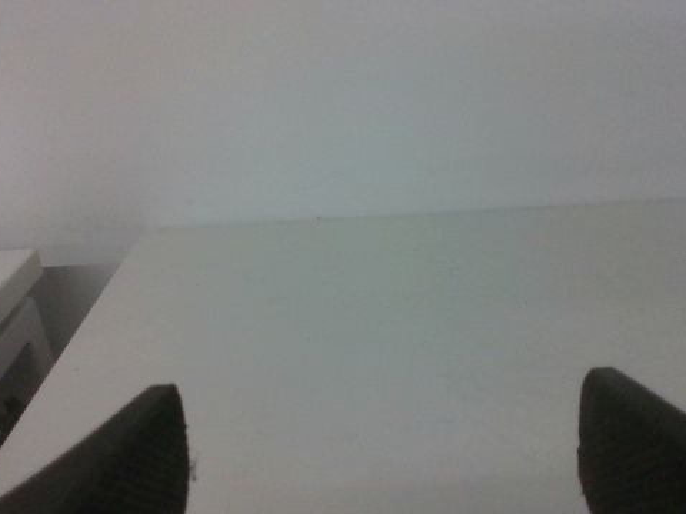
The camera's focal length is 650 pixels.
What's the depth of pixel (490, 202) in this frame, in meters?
0.627 m
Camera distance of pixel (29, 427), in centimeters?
38.9 cm
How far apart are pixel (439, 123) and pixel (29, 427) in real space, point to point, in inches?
16.1 in
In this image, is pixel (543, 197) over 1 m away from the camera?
no
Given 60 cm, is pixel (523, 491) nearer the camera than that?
yes
